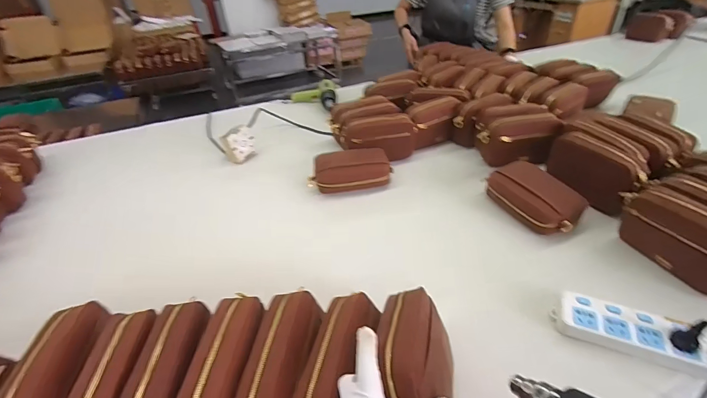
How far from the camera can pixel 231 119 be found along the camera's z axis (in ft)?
4.11

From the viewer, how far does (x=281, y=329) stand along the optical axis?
0.44 m

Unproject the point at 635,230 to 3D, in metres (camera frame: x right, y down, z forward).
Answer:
(0.529, 0.058, 0.648)

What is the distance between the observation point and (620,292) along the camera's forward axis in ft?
2.08

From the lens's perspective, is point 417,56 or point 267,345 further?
point 417,56

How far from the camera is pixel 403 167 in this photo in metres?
0.94

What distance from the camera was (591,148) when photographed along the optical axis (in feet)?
2.33

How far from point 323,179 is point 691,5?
6.078 feet

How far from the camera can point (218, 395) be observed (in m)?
0.38

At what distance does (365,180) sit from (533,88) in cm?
55.2

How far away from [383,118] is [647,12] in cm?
158.9

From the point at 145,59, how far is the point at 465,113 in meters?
2.26

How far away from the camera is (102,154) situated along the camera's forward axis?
109.4 cm

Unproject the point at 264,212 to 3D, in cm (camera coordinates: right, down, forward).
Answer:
(-20.1, 3.1, 78.2)

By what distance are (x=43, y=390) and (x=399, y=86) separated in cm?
101.0

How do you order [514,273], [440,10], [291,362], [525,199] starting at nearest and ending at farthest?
1. [291,362]
2. [514,273]
3. [525,199]
4. [440,10]

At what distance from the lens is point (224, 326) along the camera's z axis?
451 millimetres

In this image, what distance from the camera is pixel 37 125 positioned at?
1.65 meters

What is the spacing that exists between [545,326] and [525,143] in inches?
19.66

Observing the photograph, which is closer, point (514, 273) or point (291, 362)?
point (291, 362)

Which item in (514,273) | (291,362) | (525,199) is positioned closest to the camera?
(291,362)

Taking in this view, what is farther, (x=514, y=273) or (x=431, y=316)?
(x=514, y=273)

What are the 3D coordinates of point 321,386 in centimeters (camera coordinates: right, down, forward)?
(-3.6, 20.8, 38.4)
